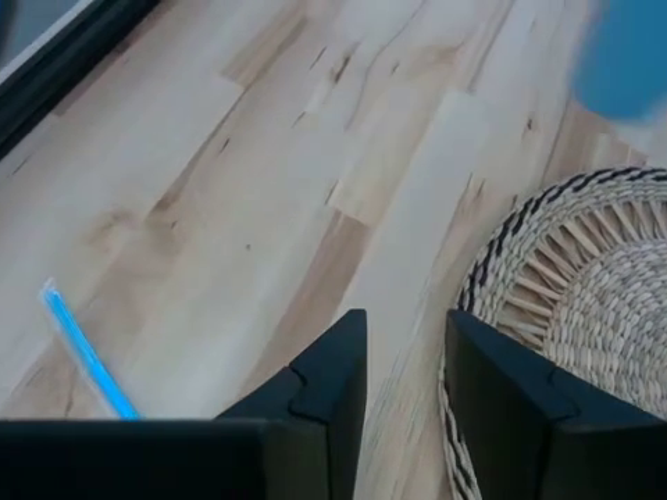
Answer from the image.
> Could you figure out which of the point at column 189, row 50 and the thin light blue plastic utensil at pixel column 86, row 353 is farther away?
point at column 189, row 50
